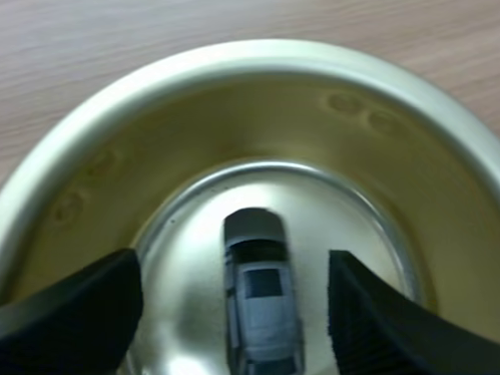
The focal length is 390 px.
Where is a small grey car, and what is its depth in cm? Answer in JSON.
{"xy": [266, 346], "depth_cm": 12.4}
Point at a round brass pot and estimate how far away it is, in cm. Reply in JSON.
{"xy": [383, 170], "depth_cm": 15.3}
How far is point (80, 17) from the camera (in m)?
0.20
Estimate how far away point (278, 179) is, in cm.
17.5
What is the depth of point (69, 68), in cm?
19.1
